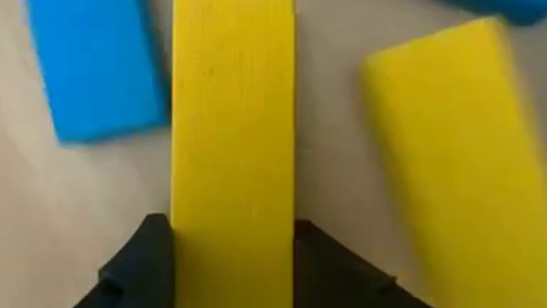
How far into the scene is the yellow block at (232, 171), counting from the camera, in metres? Roughly is fine.
=> From the viewpoint of this photo, the yellow block at (232, 171) is 0.09 metres away.
Looking at this photo, what's the depth of pixel (165, 74), in metres? Roughly is fine.
=> Pixel (165, 74) appears at a camera distance of 0.11 metres.
Please tell me the depth of pixel (242, 279) as seen from the camera. I need it in metres. Roughly is fine.
=> Relative to the camera, pixel (242, 279) sits at a depth of 0.09 metres.
